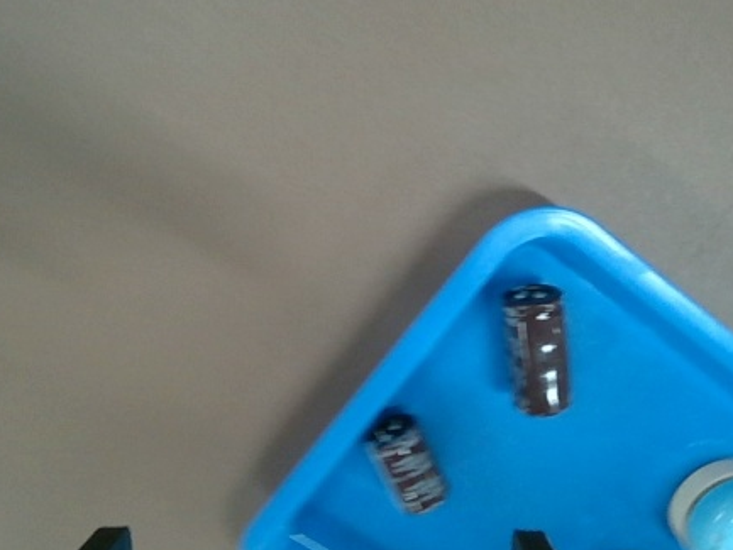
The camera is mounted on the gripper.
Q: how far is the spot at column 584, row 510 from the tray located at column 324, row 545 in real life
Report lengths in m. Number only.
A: 0.154
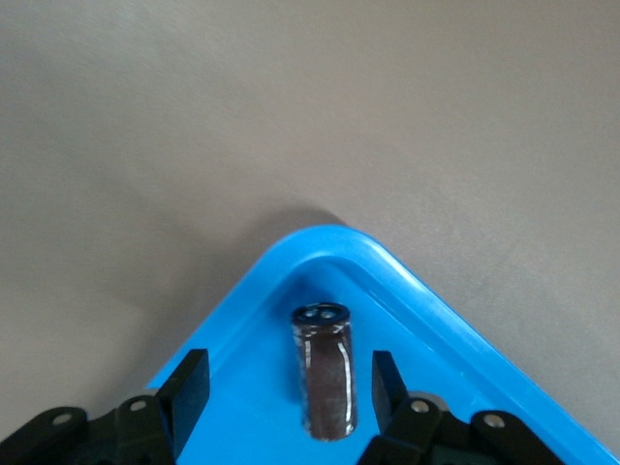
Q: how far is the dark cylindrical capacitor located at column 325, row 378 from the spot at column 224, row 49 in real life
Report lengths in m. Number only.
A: 0.159
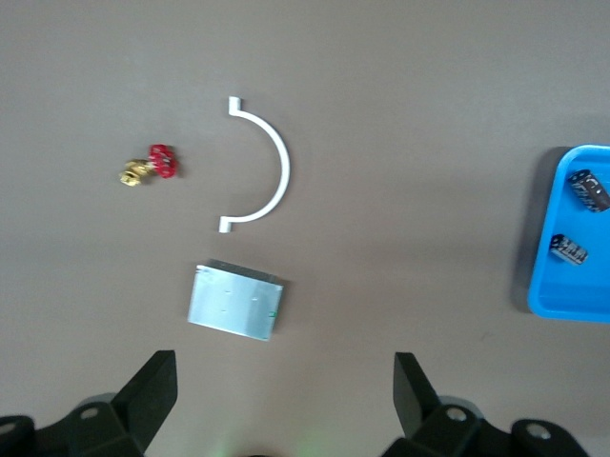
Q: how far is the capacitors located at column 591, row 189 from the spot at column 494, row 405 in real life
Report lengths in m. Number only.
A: 0.391
